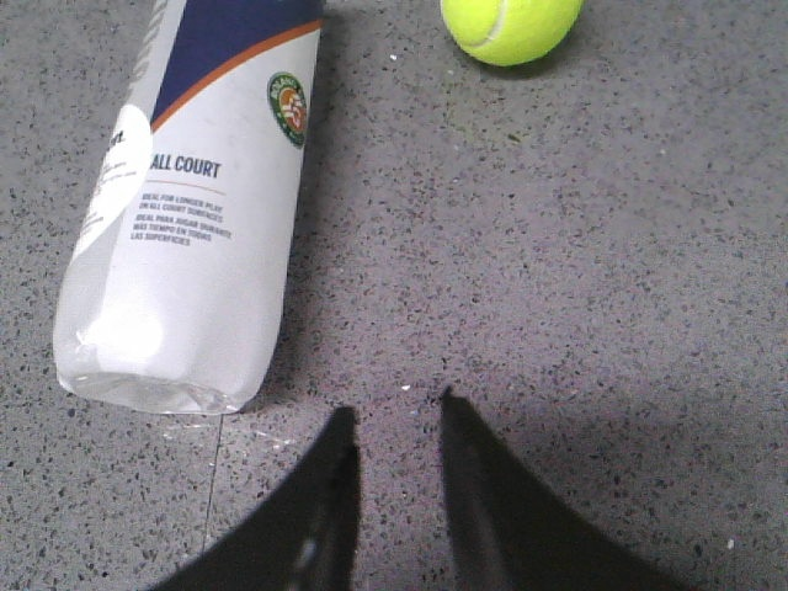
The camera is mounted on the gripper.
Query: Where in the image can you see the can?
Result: (197,209)
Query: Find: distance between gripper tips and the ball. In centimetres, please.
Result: Around 22.3 cm
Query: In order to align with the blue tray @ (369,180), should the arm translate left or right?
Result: I don't see the blue tray anywhere in the frame.
